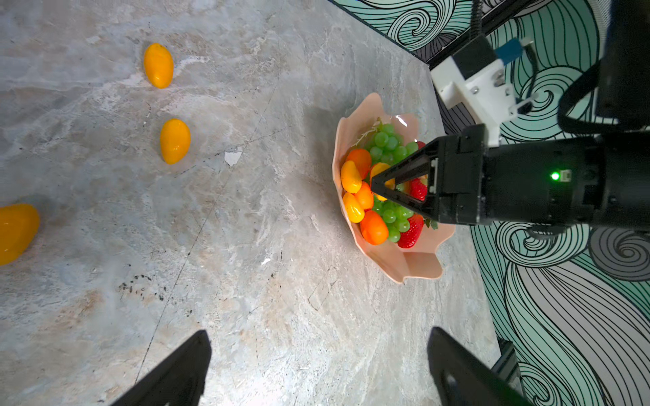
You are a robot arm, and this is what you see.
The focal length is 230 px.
Query: What is the depth separation between pixel (174,229) and pixel (346,205), the farther of the two? Roughly is fine.
Result: Approximately 74 mm
Query: Pixel (488,208) — depth? Roughly is fine.
Result: Approximately 167 mm
Query: How much distance separates the camera from pixel (106,327)? Roughly is fine.
Result: Approximately 166 mm
Query: Please identify which of pixel (511,148) and pixel (376,166) is nearest the camera.
Result: Pixel (511,148)
Query: Pixel (279,164) — depth? Roughly is fine.
Result: Approximately 281 mm
Query: What is the direct line distance between pixel (488,208) and pixel (376,166)? Roughly is fine.
Result: Approximately 153 mm
Query: How far is pixel (279,164) away from pixel (174,229)? Roughly is fine.
Result: Approximately 130 mm
Query: Determine the distance from pixel (346,205) to pixel (511,148). Roughly is fine.
Result: Approximately 160 mm
